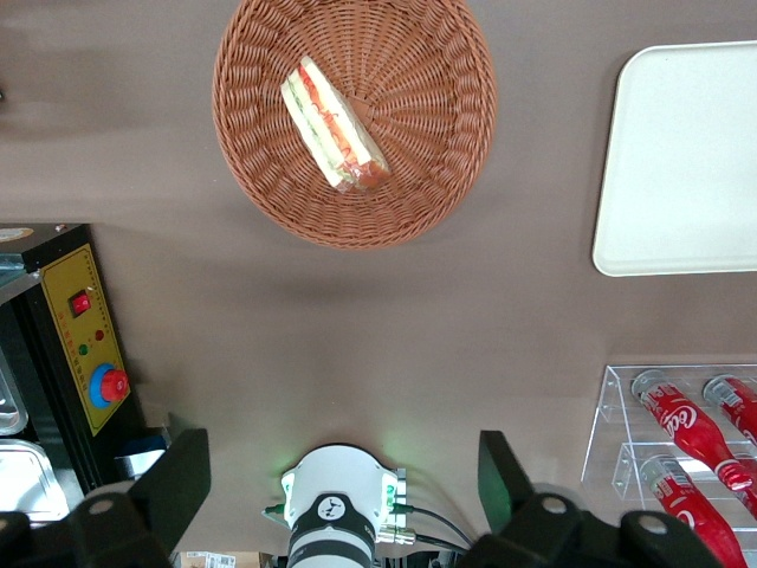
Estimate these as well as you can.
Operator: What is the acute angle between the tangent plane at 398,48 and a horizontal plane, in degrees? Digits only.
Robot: 3
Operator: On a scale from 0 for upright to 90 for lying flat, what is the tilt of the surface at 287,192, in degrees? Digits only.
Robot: 33
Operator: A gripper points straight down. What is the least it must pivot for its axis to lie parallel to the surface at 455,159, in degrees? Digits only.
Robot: 32
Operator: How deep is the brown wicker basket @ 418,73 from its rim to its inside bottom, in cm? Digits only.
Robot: 4
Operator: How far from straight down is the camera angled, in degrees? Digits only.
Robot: 24
